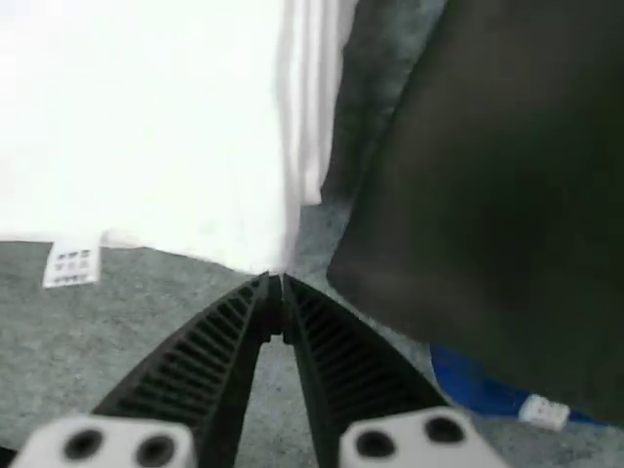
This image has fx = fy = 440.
depth to the point at <456, 286> (inches) = 5.0
the point at <305, 204> distance from viewpoint (inches) = 5.6
the point at <196, 43>–the point at <383, 74> distance (inches) = 2.1
